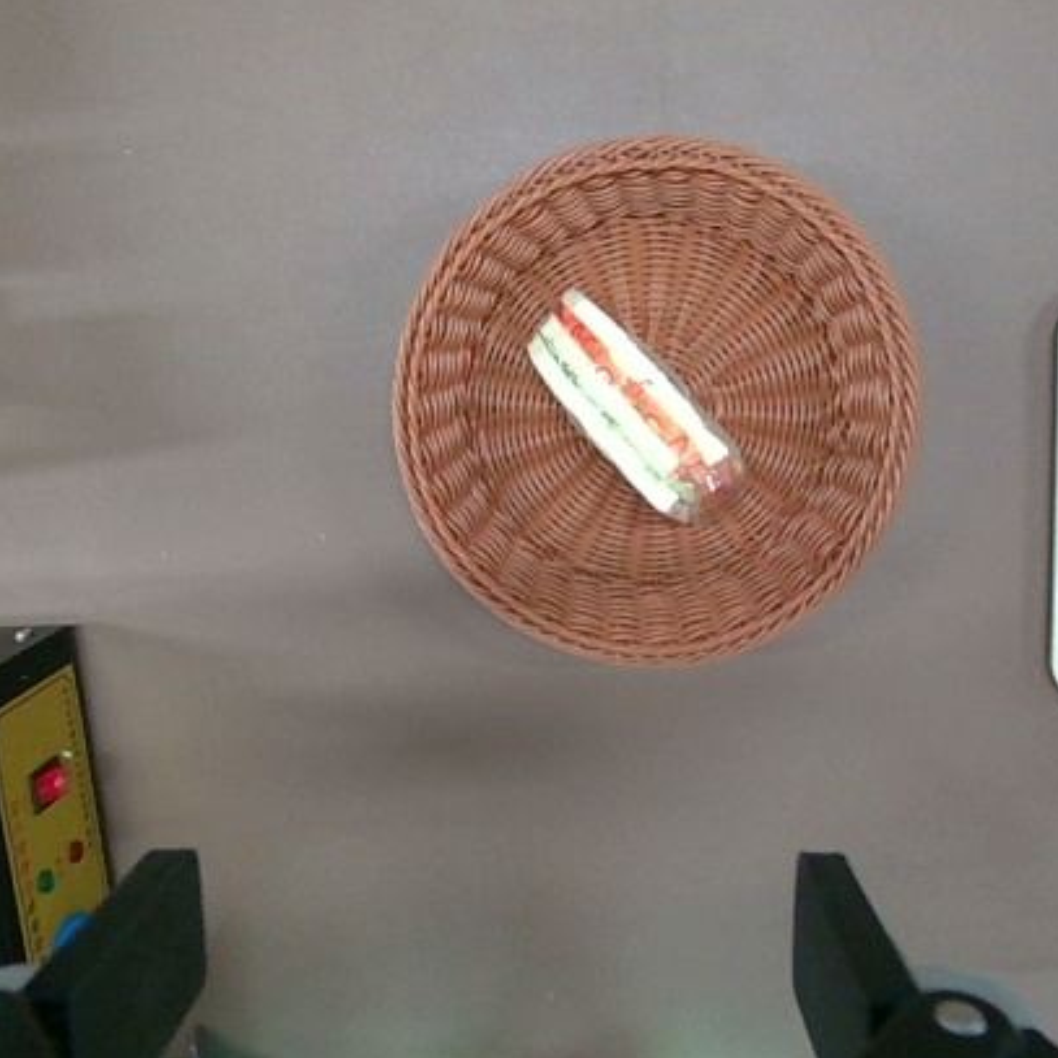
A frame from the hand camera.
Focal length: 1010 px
Comparing the sandwich and the round reddish-brown basket at (482,516), the physically smaller object is the sandwich.
From the round reddish-brown basket at (482,516), the spot where the sandwich at (632,409) is lies, in the camera's frame, 86 millimeters right, 52 millimeters up and 94 millimeters back.
